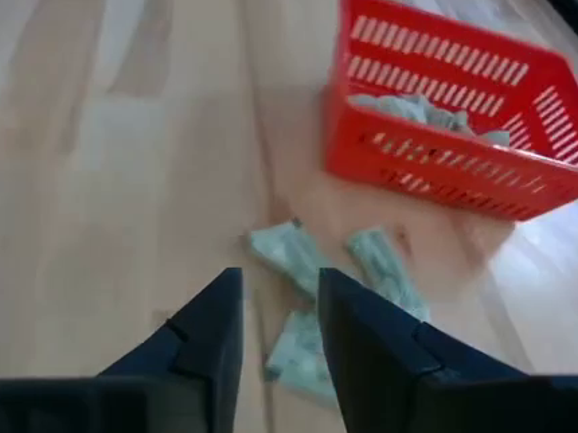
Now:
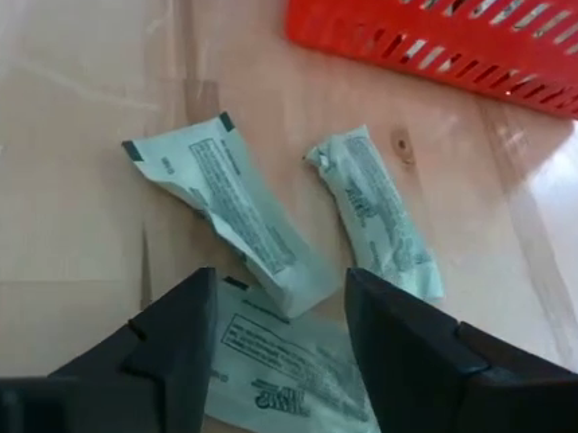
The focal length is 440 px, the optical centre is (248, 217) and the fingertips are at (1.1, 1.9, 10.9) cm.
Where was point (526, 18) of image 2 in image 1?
[469, 164]
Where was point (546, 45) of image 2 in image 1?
[483, 178]
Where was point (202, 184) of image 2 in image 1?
[287, 258]
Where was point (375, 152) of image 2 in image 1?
[387, 241]
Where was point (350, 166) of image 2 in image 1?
[372, 248]
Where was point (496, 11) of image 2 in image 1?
[450, 161]
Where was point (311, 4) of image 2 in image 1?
[341, 153]
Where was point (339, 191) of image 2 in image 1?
[366, 263]
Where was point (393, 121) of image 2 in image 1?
[397, 223]
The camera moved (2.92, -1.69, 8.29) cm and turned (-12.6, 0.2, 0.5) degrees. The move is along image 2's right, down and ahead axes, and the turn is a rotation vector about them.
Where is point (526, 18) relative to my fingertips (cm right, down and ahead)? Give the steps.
Same point in image 1: (469, 164)
Lens distortion: small
With the camera's turn undone = (469, 164) rotated by (12.6, -0.2, -0.5) degrees = (478, 60)
Disparity in x = 478 - 526 = -48 px
Pixels from centre = 478 - 248 = 230 px
Depth = (focal length * move right - pixels from centre * move ahead) / disparity = (440 * 2.92 - 230 * 8.29) / (-48) = (1284.8 - 1906.7) / (-48) = -621.9 / (-48) = 13.0 cm
Right of the camera = (x - centre x) * depth / focal length = (526 - 248) * 13.0 / 440 = 8.2 cm
Down from the camera = (y - centre y) * depth / focal length = (18 - 217) * 13.0 / 440 = -5.9 cm
From the fingertips = (right, down, depth) - fingertips = (8.2, -5.9, 13.0) - (1.1, 1.9, 10.9) = (7.1, -7.8, 2.1) cm
Between the fingers? no
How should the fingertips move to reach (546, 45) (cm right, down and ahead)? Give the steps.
Same point in image 1: (483, 178)
Lens distortion: small
With the camera's turn undone = (483, 178) rotated by (12.6, -0.2, -0.5) degrees = (491, 75)
Disparity in x = 491 - 546 = -55 px
Pixels from centre = 491 - 248 = 243 px
Depth = (focal length * move right - pixels from centre * move ahead) / disparity = (440 * 2.92 - 243 * 8.29) / (-55) = (1284.8 - 2014.47) / (-55) = -729.67 / (-55) = 13.3 cm
Right of the camera = (x - centre x) * depth / focal length = (546 - 248) * 13.3 / 440 = 9.0 cm
Down from the camera = (y - centre y) * depth / focal length = (45 - 217) * 13.3 / 440 = -5.2 cm
From the fingertips = (right, down, depth) - fingertips = (9.0, -5.2, 13.3) - (1.1, 1.9, 10.9) = (7.9, -7.1, 2.4) cm
Between the fingers? no
